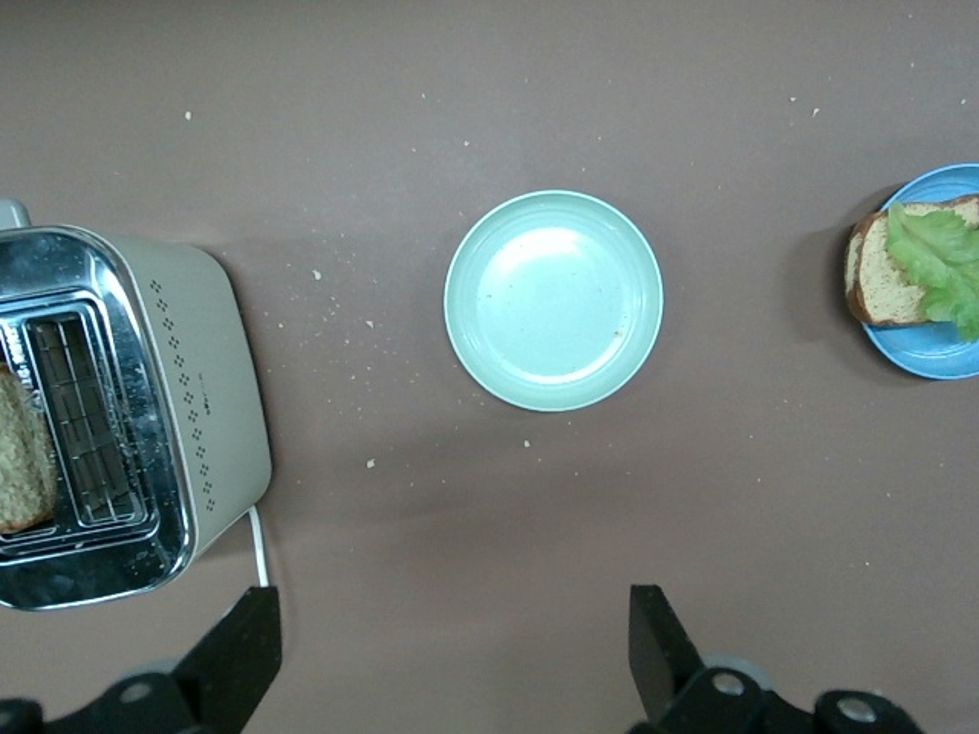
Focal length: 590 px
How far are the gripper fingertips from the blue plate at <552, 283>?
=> 16.6 inches
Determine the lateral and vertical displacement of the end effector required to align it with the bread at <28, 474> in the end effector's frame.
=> 11.6 inches to the left, 0.9 inches down
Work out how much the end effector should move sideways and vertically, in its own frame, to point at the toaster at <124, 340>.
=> 8.8 inches to the left, 2.6 inches up
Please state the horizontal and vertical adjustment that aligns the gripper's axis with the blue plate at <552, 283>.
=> 2.5 inches to the right, 4.4 inches up
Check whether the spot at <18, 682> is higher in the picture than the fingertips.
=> no
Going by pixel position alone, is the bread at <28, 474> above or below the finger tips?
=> above
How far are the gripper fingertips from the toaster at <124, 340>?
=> 12.5 inches
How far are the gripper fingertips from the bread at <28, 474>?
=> 14.5 inches
